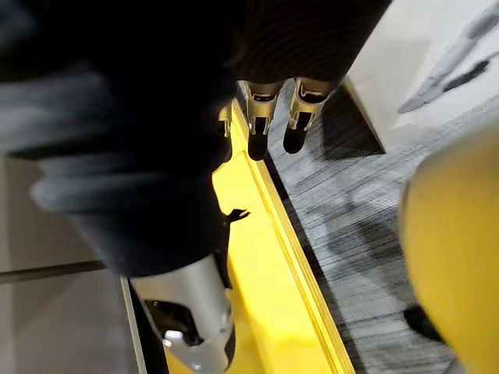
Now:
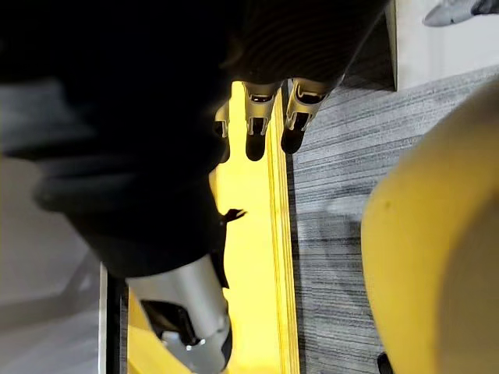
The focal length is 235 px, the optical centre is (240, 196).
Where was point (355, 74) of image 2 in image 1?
[338, 146]
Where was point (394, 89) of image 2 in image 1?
[383, 152]
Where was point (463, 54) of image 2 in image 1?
[442, 114]
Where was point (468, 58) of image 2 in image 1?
[447, 114]
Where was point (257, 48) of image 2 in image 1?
on the gripper
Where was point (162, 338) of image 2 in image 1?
on the gripper
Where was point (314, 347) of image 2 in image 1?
out of view
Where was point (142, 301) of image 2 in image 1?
on the gripper
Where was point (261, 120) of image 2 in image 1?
on the gripper
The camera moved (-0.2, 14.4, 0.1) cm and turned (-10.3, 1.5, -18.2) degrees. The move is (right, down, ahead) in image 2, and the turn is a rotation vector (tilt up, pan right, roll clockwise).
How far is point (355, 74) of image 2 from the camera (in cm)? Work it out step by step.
Match in image 1: (338, 146)
Lens distortion: small
With the camera's turn undone = (338, 146) rotated by (10.3, -1.5, 18.2) degrees = (353, 135)
Shift in y = 135 - 74 = 61 px
Pixels from centre = 135 - 196 = -61 px
Depth = (focal length × move down - pixels from centre × move ahead) / shift = (235 × 14.4 - (-61) × 0.1) / 61 = (3384 - (-6.1)) / 61 = 3390.1 / 61 = 55.6 cm
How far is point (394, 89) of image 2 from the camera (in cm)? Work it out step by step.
Match in image 1: (383, 152)
Lens distortion: small
With the camera's turn undone = (383, 152) rotated by (10.3, -1.5, 18.2) degrees = (393, 156)
Shift in y = 156 - 89 = 67 px
Pixels from centre = 156 - 196 = -40 px
Depth = (focal length × move down - pixels from centre × move ahead) / shift = (235 × 14.4 - (-40) × 0.1) / 67 = (3384 - (-4)) / 67 = 3388 / 67 = 50.6 cm
